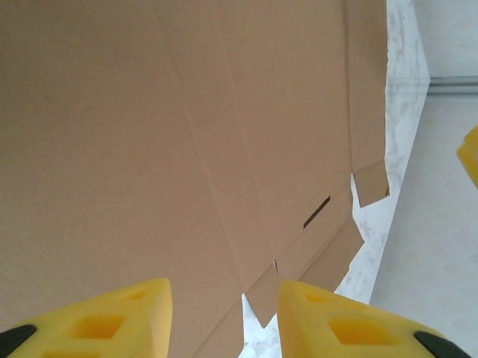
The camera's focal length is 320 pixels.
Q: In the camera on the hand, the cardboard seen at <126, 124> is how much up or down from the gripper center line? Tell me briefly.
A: Target offset 0.022m up.
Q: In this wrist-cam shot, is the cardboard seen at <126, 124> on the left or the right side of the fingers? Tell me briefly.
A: Going by the photo, left.
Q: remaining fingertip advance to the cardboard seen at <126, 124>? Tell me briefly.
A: 0.096m from the fingertips.
